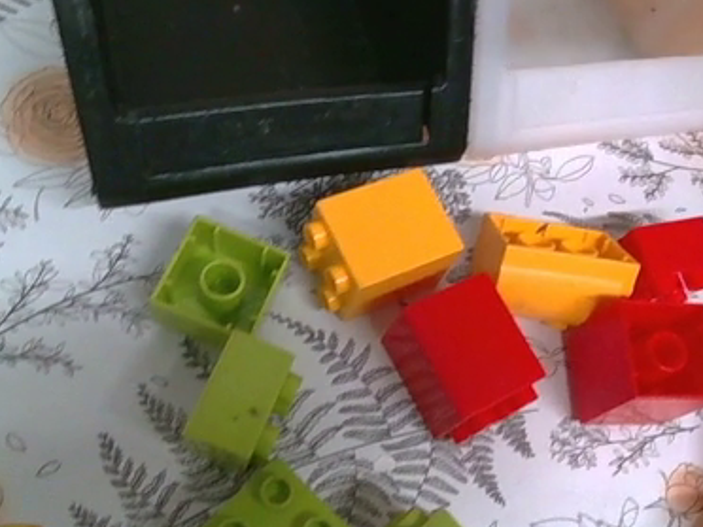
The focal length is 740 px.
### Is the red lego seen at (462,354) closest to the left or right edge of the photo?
right

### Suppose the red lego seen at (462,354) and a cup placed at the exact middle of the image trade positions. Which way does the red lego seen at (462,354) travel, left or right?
left

